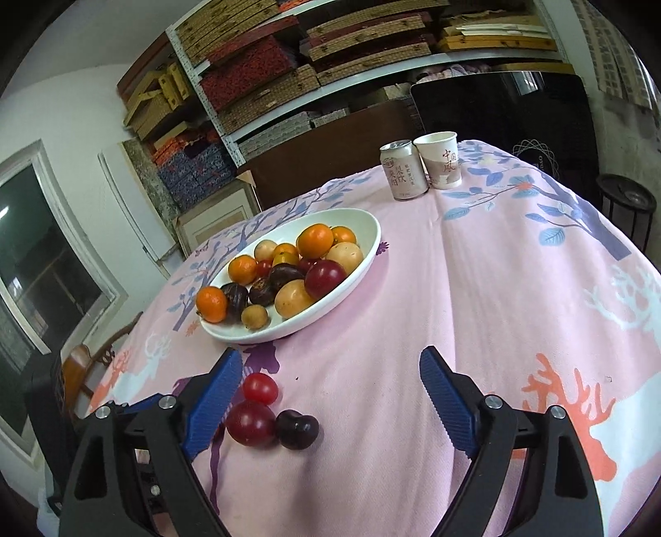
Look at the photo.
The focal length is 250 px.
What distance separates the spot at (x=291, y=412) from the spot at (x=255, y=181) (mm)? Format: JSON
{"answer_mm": 1246}
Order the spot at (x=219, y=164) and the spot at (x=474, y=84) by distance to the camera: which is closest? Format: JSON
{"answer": "spot at (x=474, y=84)"}
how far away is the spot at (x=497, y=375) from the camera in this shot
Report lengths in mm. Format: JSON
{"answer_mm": 132}
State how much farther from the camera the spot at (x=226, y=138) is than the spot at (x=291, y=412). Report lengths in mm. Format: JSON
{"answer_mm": 925}
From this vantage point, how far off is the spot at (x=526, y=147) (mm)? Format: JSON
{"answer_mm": 757}
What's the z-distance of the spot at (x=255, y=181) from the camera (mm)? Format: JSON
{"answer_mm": 1189}
